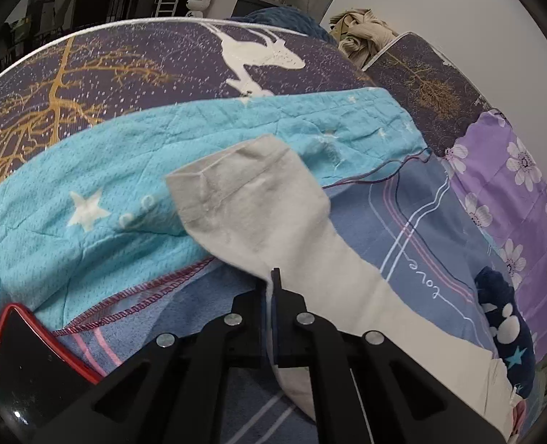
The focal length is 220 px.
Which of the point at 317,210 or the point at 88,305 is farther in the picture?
the point at 317,210

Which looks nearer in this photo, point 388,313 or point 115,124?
point 115,124

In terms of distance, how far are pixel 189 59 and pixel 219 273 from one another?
0.808ft

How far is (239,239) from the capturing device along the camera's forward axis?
0.431 feet

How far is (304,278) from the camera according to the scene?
148 mm

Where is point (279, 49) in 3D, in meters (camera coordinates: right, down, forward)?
(0.012, -0.321, 0.323)

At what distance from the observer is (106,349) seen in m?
0.073

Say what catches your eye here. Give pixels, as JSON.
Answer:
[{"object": "red phone", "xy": [24, 359]}]

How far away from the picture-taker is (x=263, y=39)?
321 millimetres

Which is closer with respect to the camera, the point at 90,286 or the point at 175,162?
the point at 90,286

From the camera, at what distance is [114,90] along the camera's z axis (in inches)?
5.13

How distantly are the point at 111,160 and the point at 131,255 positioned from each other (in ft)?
0.212

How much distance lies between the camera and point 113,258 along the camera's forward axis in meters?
0.092

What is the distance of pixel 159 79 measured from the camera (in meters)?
0.162

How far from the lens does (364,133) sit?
0.304m

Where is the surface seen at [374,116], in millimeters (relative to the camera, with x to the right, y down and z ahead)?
(185, -192, 342)

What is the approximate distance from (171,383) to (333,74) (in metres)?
0.485

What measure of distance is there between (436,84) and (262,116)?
966 mm
